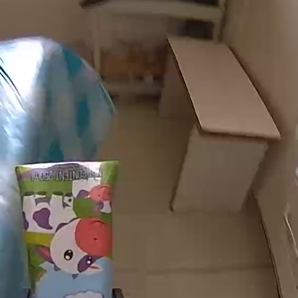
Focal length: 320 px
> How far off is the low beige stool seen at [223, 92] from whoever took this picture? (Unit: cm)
approx. 65.4 centimetres
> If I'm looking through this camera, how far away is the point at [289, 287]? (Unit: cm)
approx. 52.0 centimetres
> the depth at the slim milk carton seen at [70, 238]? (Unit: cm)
approx. 10.1 centimetres
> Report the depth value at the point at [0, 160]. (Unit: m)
approx. 0.231 metres
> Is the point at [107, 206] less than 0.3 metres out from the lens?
yes
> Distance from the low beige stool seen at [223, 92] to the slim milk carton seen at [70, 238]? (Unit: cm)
approx. 60.1 centimetres
